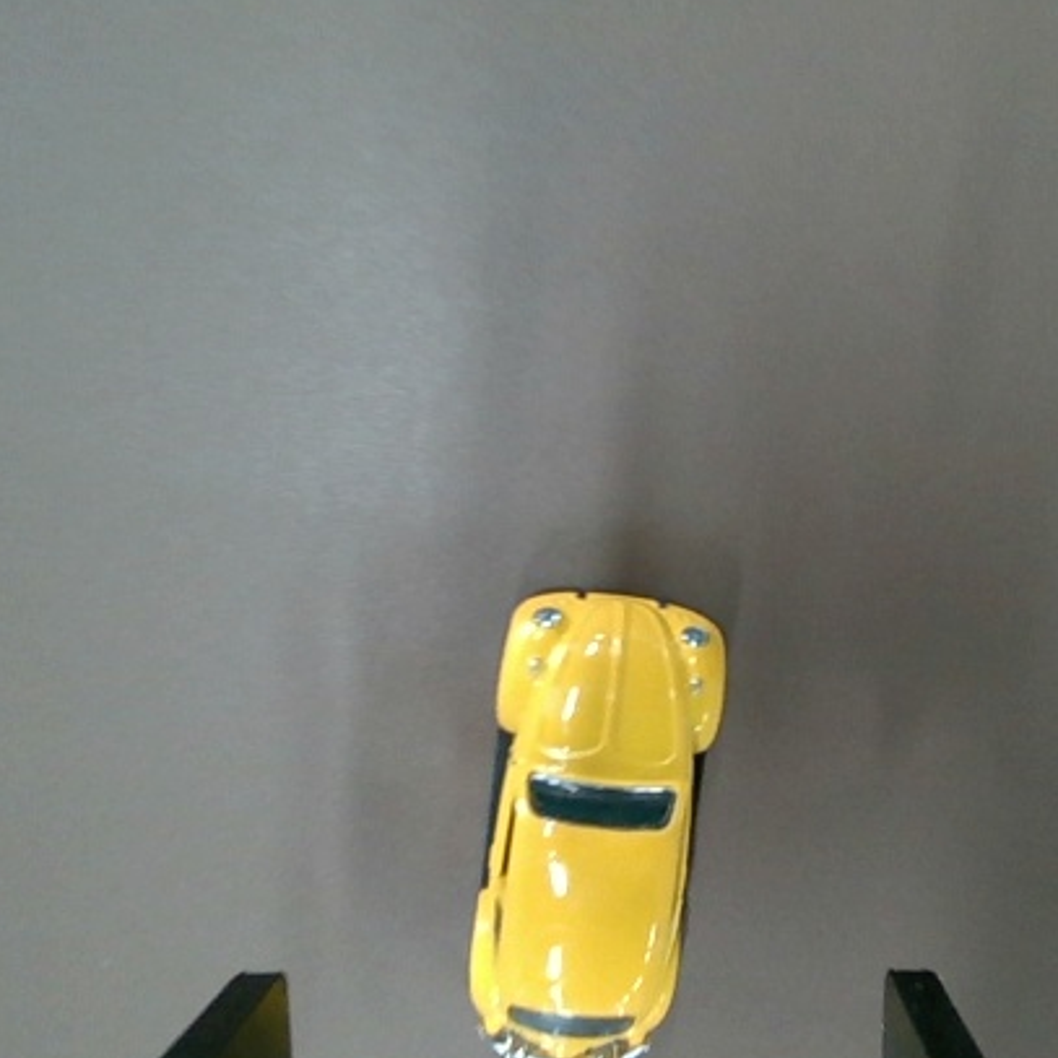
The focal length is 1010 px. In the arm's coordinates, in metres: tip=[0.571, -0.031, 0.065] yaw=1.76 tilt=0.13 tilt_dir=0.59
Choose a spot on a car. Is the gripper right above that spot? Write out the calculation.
Car: at (588, 827)
Going straight down, the gripper lands at: (591, 886)
Error right in the picture ~ -0.001 m
Error up in the picture ~ 0.012 m
Picture right, in the arm's axes = (cos(yaw), sin(yaw)) = (cos(1.76), sin(1.76)) = (-0.188, 0.982)
Picture up, in the arm's axes = (-sin(yaw), cos(yaw)) = (-0.982, -0.188)
Move = error right * picture right + error up * picture up = -0.001 * (-0.188, 0.982) + 0.012 * (-0.982, -0.188) = (-0.012, -0.003) m
New position = tip + move = (0.571, -0.031) + (-0.012, -0.003) = (0.559, -0.034) m
Length of the move = sqrt((-0.012)**2 + (-0.003)**2) = 0.012 m
Lined up (within 0.02 m)? 0.012 < 0.02, so yes
